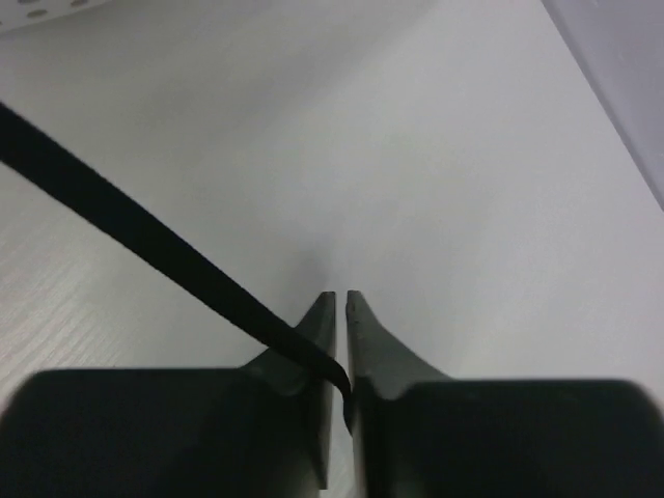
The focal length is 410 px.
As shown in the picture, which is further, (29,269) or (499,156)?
(499,156)

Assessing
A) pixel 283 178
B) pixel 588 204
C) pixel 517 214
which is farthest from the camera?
pixel 588 204

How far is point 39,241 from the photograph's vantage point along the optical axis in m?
0.12

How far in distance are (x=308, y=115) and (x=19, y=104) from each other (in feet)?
0.31

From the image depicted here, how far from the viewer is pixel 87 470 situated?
0.097 feet

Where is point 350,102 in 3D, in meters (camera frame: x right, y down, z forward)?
(0.005, -0.062, 0.171)

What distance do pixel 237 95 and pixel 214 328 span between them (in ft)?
0.28

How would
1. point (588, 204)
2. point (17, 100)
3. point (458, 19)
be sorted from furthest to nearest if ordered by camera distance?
point (588, 204) > point (458, 19) > point (17, 100)

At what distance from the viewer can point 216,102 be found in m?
0.15

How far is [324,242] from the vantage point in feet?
0.55

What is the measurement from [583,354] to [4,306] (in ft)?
0.93

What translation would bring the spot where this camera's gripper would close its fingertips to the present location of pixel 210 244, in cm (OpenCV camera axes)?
(-4.7, -2.1, -0.3)

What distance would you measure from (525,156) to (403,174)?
0.08 m

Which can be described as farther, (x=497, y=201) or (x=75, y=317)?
(x=497, y=201)

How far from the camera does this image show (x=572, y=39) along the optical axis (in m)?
0.25

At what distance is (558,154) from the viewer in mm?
232

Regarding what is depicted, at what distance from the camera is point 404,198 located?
0.604 feet

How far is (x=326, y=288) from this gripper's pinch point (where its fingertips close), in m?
0.02

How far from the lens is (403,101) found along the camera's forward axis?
18.3 centimetres

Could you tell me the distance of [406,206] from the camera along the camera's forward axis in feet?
0.61

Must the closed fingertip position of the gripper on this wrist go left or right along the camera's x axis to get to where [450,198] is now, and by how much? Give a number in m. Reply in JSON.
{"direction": "right", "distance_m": 0.054}

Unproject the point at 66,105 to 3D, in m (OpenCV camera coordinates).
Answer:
(-0.085, -0.045, 0.126)

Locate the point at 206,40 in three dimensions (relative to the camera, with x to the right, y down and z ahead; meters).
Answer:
(-0.047, -0.075, 0.144)

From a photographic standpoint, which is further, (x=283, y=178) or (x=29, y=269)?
(x=283, y=178)

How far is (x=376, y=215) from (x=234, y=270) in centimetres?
6.5

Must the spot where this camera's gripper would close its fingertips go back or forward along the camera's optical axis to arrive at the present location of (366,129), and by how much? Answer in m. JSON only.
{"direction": "forward", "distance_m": 0.026}
